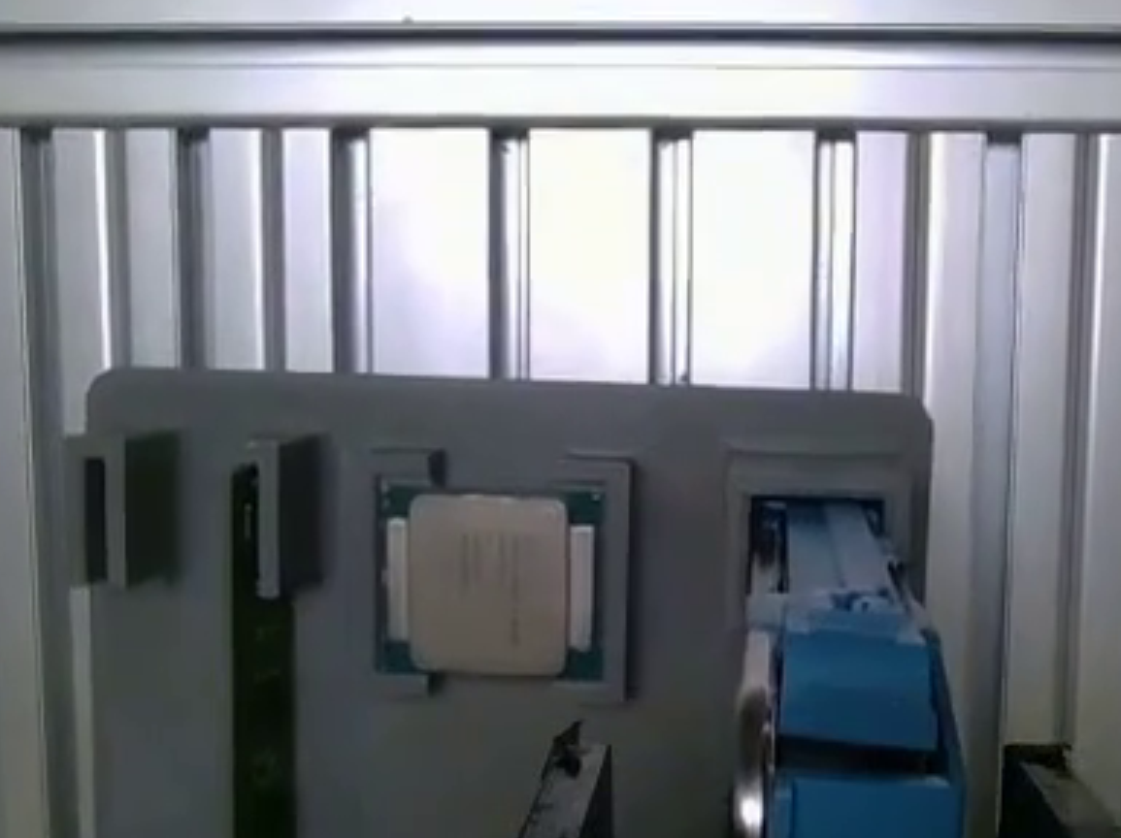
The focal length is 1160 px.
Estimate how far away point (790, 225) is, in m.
0.281
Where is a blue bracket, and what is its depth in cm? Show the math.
Pixel: (869, 752)
Endpoints: (777, 761), (958, 751)
Apparent size = √((958 - 777)² + (761 - 751)²) = 181 px
Real size ≈ 2.1 cm
Distance = focal length × real size / apparent size = 1160 × 2.1 / 181 = 13.5 cm
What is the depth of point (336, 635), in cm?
28.1
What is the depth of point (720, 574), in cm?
27.5
